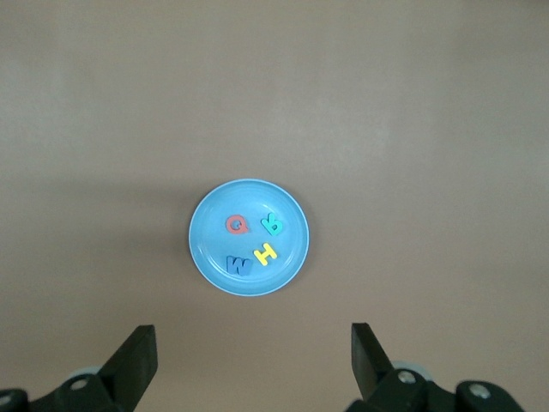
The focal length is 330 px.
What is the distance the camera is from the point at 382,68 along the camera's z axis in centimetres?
53.9

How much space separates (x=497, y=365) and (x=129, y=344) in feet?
2.338

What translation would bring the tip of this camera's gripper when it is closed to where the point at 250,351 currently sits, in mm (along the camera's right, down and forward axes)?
(-37, 201, 434)

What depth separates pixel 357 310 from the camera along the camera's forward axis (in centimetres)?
59.1

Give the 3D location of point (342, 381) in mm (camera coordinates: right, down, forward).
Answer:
(122, 321, 609)

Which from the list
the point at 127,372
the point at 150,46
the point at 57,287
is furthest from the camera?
the point at 57,287

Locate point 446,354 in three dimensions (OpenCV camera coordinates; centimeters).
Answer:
(31.3, 27.1, 60.5)

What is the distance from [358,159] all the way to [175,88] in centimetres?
32.2

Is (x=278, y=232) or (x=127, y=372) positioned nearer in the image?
(x=127, y=372)

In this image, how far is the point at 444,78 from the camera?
0.542 meters

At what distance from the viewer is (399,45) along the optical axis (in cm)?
53.5

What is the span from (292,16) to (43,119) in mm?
438

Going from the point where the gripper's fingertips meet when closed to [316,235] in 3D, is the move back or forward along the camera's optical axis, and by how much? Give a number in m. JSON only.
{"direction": "forward", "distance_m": 0.408}

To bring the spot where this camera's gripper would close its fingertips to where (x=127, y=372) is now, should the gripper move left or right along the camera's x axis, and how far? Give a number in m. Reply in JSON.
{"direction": "left", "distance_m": 0.043}

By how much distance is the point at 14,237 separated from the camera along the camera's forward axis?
561 mm

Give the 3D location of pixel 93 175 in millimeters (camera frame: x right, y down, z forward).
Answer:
(-307, -53, 551)

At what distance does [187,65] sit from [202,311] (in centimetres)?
41.6

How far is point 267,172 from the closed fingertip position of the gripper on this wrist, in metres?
0.410

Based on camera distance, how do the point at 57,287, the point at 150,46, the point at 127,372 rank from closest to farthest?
the point at 127,372 → the point at 150,46 → the point at 57,287

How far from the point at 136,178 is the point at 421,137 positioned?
0.482 meters

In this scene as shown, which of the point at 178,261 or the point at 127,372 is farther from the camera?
the point at 178,261

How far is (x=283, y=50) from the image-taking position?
20.97 inches

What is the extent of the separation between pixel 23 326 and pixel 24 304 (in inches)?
1.64

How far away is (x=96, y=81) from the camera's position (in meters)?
0.533

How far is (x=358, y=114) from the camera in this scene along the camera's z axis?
0.547m

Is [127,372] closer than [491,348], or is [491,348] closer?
[127,372]

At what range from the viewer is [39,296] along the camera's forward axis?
57.6 centimetres
